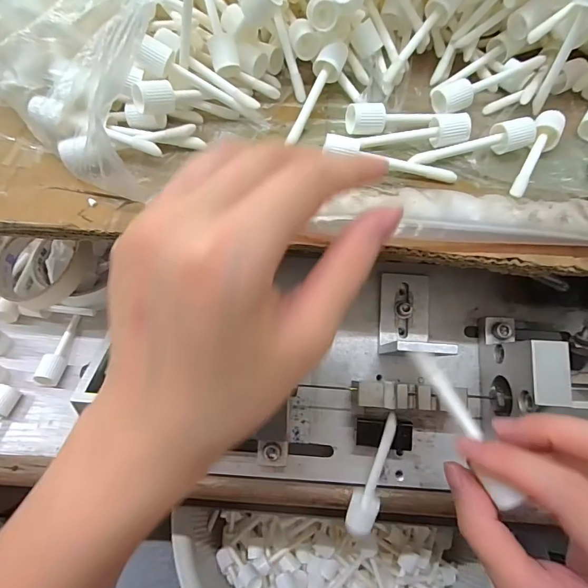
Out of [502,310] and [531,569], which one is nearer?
[531,569]

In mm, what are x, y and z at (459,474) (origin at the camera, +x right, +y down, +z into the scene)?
(80, 87, 190)

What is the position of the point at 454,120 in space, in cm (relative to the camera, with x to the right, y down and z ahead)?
(9.9, -10.7, 24.2)

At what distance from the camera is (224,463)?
0.903ft

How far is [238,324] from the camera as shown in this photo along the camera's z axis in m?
0.109

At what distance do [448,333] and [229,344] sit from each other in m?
0.224

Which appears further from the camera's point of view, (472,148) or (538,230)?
(472,148)

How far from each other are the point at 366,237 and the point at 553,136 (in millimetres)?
195

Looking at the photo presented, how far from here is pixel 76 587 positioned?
0.431ft

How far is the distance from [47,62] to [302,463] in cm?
30.6

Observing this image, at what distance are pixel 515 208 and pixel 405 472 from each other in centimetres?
18.5

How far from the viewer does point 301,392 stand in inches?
11.20

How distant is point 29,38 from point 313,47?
176 millimetres

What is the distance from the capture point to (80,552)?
12.8cm

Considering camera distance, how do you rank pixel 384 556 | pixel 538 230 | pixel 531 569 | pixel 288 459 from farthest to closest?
1. pixel 384 556
2. pixel 288 459
3. pixel 538 230
4. pixel 531 569

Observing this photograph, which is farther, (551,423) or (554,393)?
(554,393)

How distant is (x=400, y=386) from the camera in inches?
9.94

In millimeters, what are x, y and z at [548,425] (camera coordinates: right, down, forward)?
(111, 57, 172)

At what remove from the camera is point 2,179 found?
0.255 metres

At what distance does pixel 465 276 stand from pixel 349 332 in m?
0.097

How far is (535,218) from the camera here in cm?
21.0

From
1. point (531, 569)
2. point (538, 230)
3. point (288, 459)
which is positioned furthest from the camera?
point (288, 459)

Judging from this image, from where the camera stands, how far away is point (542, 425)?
17.3 centimetres
